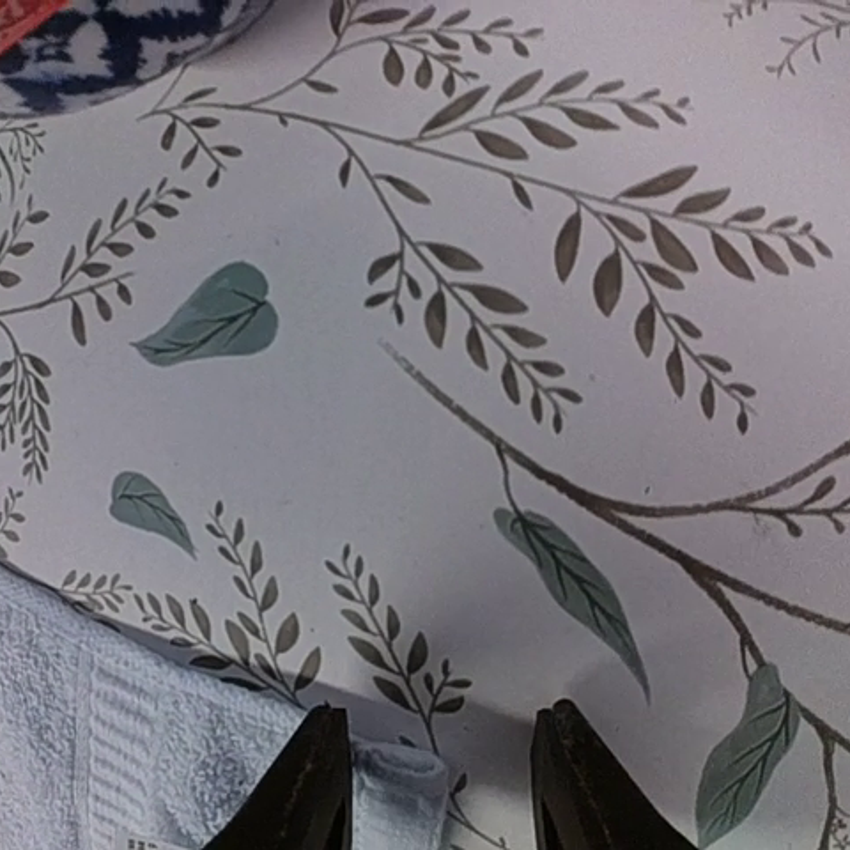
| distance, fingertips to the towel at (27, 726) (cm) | 11.0 |
